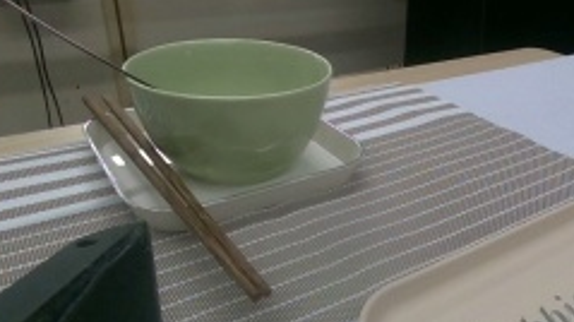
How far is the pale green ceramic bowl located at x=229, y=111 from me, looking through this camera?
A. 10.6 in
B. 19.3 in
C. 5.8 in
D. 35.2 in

A

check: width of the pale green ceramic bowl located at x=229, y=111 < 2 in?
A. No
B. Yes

A

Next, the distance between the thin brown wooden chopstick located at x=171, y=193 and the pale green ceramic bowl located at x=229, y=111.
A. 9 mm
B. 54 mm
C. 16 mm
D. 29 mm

B

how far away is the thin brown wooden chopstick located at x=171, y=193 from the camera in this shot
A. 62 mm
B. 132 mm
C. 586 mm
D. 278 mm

D

